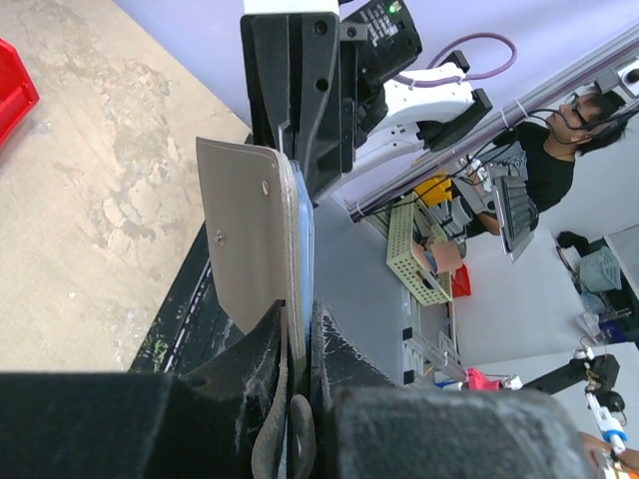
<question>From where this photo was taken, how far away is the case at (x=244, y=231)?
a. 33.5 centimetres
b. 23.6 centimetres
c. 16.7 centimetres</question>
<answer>c.</answer>
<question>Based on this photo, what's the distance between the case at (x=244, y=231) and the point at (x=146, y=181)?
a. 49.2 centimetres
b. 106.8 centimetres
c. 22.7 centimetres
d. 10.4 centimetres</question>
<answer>a.</answer>
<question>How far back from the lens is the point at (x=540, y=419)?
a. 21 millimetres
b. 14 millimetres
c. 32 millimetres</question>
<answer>c.</answer>
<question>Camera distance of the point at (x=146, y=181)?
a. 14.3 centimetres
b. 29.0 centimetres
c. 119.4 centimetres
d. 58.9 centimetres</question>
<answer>d.</answer>
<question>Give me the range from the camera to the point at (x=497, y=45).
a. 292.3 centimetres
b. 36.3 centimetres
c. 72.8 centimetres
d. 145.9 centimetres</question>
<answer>c.</answer>
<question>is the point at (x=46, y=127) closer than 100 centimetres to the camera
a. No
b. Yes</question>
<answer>b.</answer>
